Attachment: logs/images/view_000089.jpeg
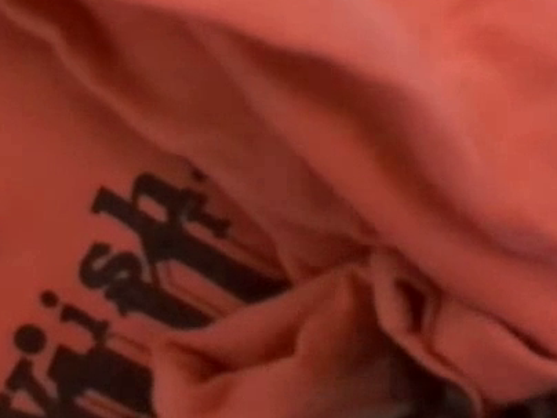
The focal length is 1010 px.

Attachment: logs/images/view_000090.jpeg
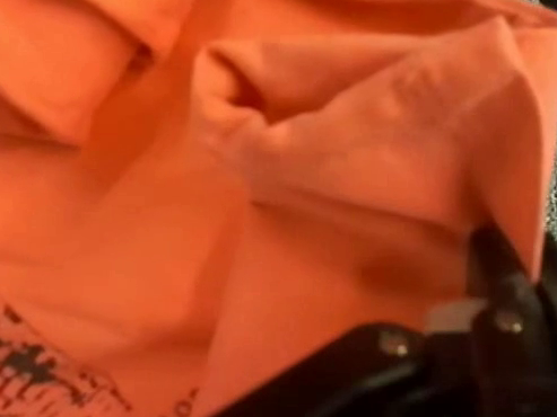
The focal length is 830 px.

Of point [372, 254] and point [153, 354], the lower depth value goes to point [372, 254].
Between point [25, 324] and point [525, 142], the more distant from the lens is point [25, 324].
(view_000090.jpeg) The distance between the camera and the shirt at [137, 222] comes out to 23 cm.
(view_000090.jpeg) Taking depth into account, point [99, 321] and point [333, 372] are 13 cm apart.
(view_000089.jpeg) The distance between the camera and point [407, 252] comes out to 14 cm.
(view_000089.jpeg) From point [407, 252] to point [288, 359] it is 3 cm.
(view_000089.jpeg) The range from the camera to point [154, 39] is 16 cm.
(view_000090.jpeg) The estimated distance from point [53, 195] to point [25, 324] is 4 cm.
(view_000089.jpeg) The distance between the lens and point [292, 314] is 17 cm.
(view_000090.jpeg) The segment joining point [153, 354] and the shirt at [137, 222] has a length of 4 cm.
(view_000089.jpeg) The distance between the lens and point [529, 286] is 14 cm.
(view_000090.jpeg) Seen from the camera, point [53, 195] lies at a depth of 23 cm.
